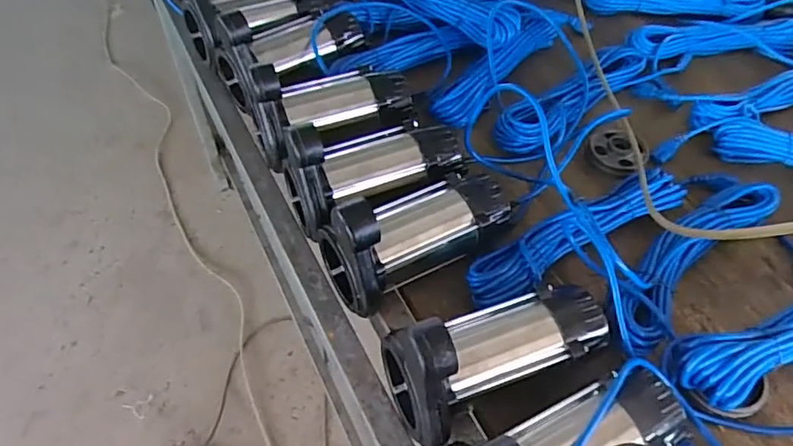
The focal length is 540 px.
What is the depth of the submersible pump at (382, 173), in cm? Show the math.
Endpoints: (300, 211), (454, 135)
Real size ≈ 22.9 cm
Apparent size = √((454 − 300)² + (211 − 135)²) = 172 px
Depth = focal length × real size ÷ apparent size = 540 × 22.9 ÷ 172 = 71.9 cm
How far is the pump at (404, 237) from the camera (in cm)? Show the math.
Endpoints: (332, 283), (494, 180)
Real size ≈ 23.5 cm
Apparent size = √((494 − 332)² + (283 − 180)²) = 192 px
Depth = focal length × real size ÷ apparent size = 540 × 23.5 ÷ 192 = 66.1 cm
